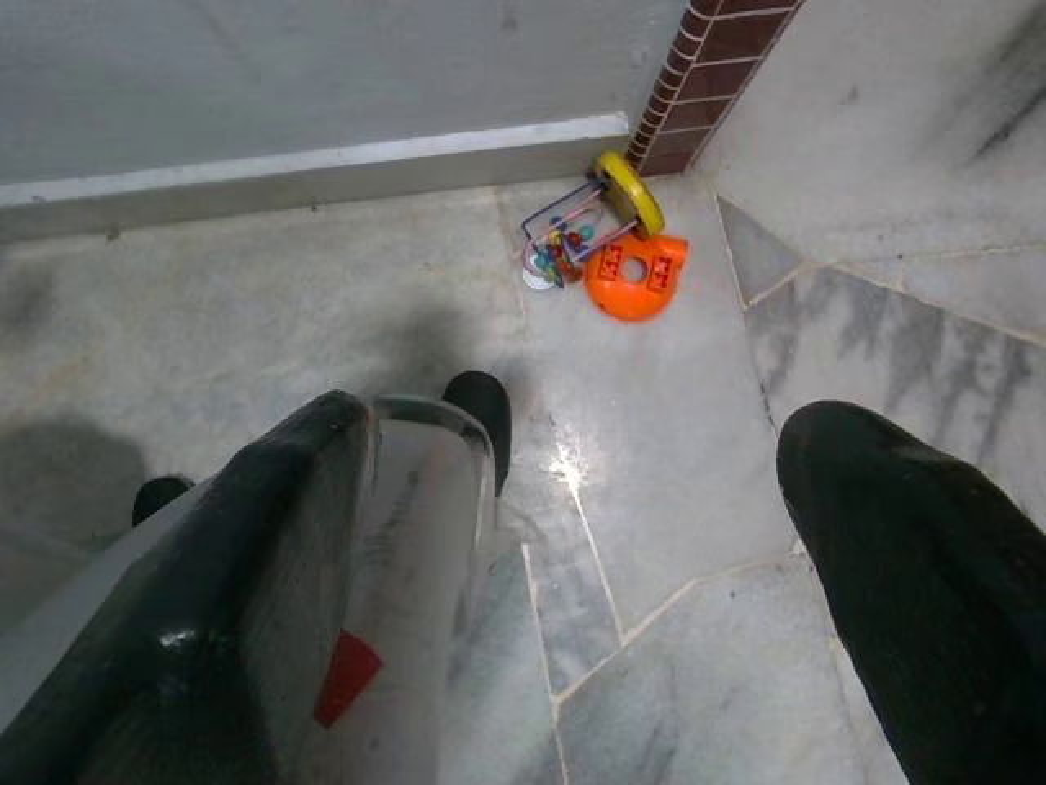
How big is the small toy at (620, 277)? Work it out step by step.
True size ≈ 8.8 cm
Edge pixels: (585, 276), (677, 280)
Size in pixels = √((677 - 585)² + (280 - 276)²) = 92 px
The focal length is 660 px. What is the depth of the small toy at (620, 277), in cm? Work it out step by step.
Distance = focal length · true size / size in pixels = 660 · 8.8 / 92 = 63.1 cm
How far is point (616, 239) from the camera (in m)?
0.641
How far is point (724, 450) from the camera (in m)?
0.646
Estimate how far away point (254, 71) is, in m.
0.429
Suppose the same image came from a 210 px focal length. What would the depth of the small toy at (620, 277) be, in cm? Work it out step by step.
Distance = focal length · true size / size in pixels = 210 · 8.8 / 92 = 20.1 cm
